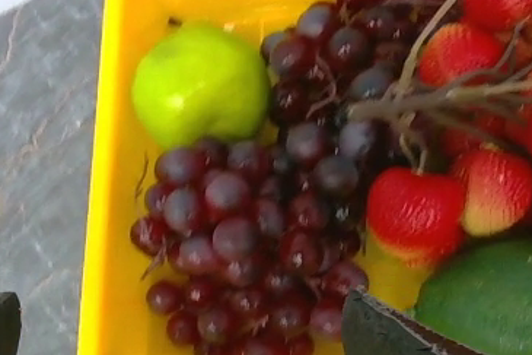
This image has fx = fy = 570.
Measured across, the green fruit seen at x=200, y=84 comes to 7.0 cm.
